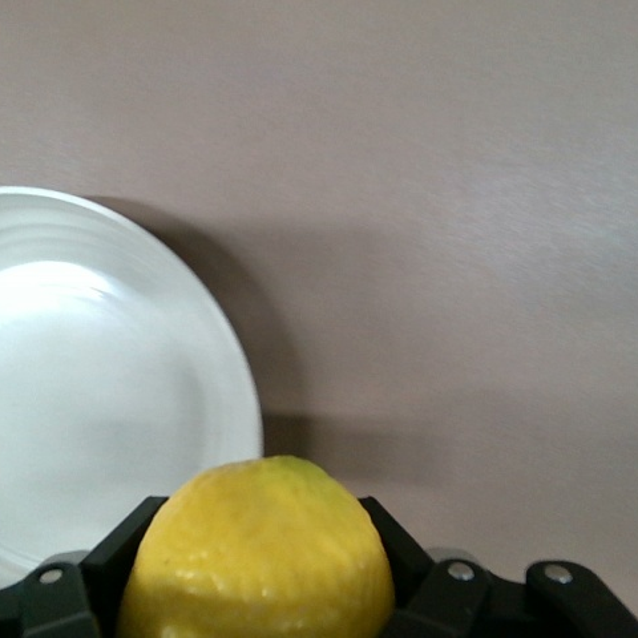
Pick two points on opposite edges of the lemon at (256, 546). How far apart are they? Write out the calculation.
True size ~ 5.4 cm
Opposite edges: (140, 546), (382, 546)
Size in pixels = 382 - 140 = 242 px
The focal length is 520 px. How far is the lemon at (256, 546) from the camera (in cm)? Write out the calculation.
Distance from the camera = focal length * true size / size in pixels = 520 * 5.4 / 242 = 11.6 cm
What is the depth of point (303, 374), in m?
0.22
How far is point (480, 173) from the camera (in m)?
0.20
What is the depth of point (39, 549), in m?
0.25
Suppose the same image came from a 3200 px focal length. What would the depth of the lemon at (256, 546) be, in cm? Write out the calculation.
Distance from the camera = focal length * true size / size in pixels = 3200 * 5.4 / 242 = 71.4 cm
